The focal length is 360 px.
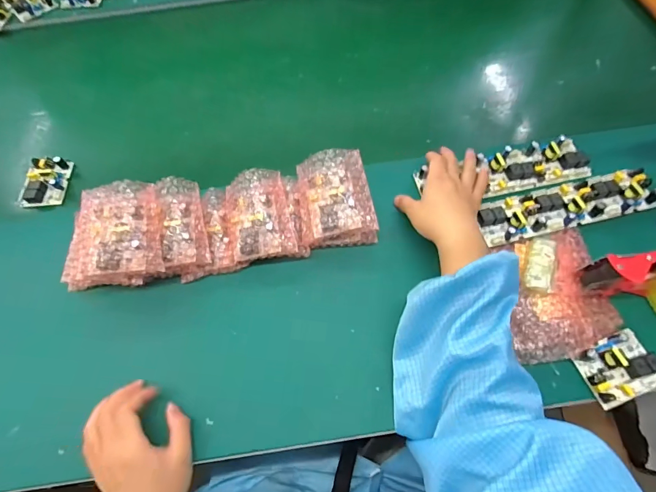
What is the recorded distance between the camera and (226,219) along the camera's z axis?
0.475m

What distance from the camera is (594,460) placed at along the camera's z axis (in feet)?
0.946

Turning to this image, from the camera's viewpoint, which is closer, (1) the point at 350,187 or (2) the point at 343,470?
(1) the point at 350,187

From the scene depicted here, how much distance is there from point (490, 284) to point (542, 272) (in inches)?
3.99

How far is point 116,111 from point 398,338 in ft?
1.925

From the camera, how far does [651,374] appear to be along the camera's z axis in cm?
38.5

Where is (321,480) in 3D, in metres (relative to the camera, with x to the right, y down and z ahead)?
(-0.009, 0.350, 0.538)

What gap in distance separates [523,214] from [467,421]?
0.879 ft

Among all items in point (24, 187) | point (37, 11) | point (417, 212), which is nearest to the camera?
point (417, 212)

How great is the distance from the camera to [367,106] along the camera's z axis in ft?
2.041

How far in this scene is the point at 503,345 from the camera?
1.105ft

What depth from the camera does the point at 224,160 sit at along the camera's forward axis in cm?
61.2

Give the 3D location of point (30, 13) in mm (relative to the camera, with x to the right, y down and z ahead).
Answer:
(-631, -492, 772)

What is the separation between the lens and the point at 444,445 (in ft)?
1.140

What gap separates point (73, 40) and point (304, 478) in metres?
0.912

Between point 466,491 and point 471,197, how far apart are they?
31.1 cm

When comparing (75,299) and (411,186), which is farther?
(75,299)

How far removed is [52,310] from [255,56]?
0.610 m

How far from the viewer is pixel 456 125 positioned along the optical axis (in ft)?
1.916

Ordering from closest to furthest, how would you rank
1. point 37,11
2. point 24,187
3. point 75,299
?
point 24,187
point 75,299
point 37,11

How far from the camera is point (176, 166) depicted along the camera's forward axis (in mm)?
597

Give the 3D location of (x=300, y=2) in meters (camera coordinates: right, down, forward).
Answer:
(-0.059, -0.517, 0.774)

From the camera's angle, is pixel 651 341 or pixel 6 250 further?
pixel 6 250
